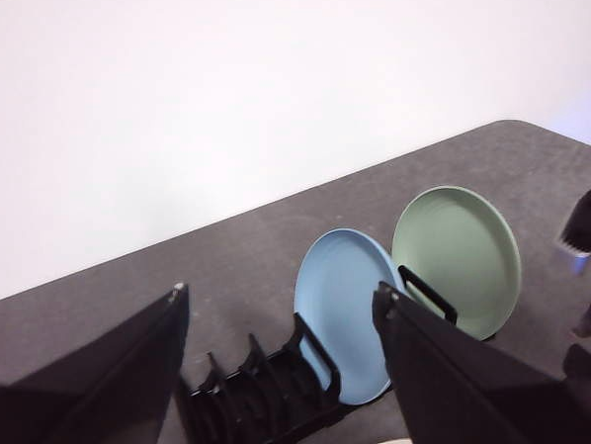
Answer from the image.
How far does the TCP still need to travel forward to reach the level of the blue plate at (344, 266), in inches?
15.5 inches more.
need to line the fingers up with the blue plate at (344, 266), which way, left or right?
Going by the photo, right.
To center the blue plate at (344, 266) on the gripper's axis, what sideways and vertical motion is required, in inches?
The gripper should go 3.1 inches to the right and 7.8 inches down.
